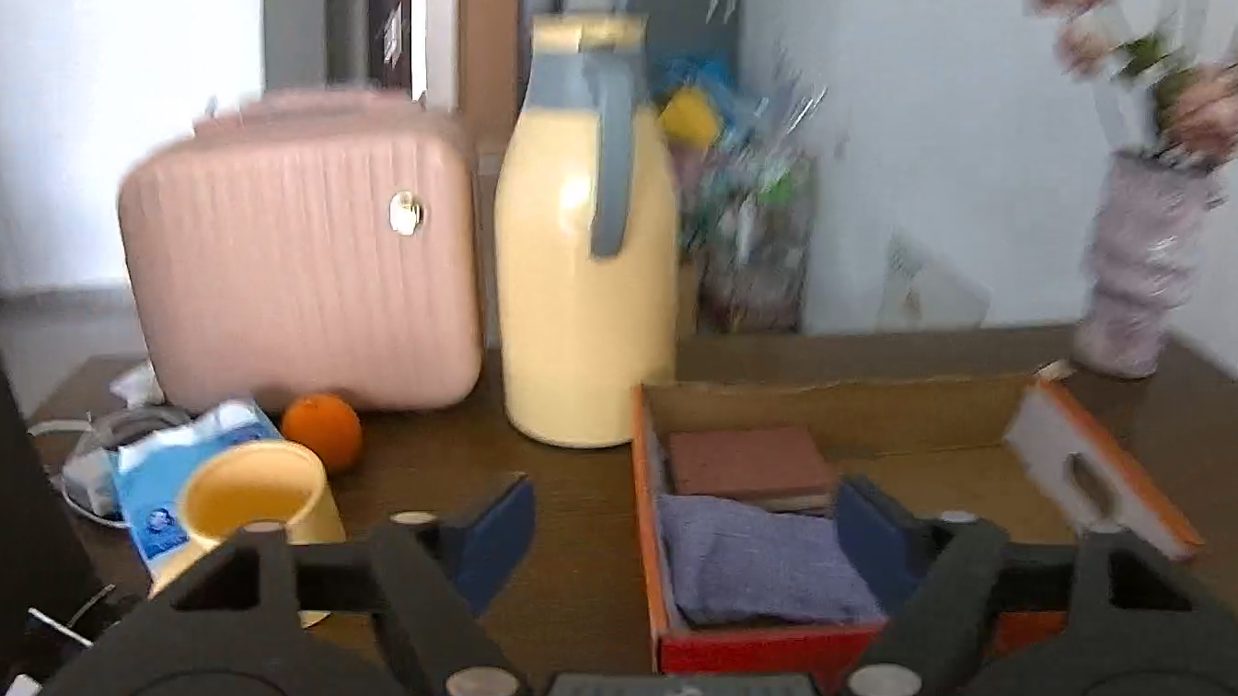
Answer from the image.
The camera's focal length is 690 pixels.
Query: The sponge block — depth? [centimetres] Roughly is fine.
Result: 47 cm
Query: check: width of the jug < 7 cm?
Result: Nope
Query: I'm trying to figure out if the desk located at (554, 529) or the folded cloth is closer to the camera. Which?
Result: The folded cloth
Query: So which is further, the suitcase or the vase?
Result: The vase
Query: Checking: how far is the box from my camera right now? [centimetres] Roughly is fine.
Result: 42 cm
